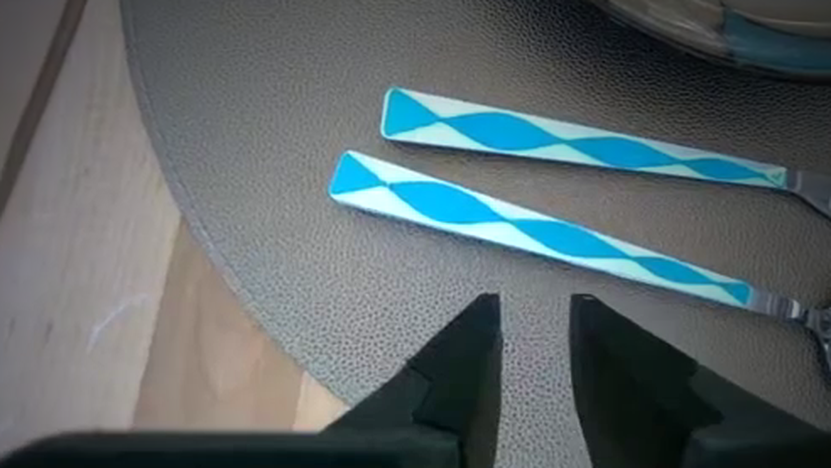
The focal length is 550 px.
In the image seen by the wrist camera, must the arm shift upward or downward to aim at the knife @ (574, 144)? Up.
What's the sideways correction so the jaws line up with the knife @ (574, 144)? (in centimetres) From here, 1.5 cm to the right.
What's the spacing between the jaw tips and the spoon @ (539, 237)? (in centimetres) Around 5.3 cm, I'd say.
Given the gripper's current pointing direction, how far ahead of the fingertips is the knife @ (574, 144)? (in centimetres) Approximately 6.5 cm.
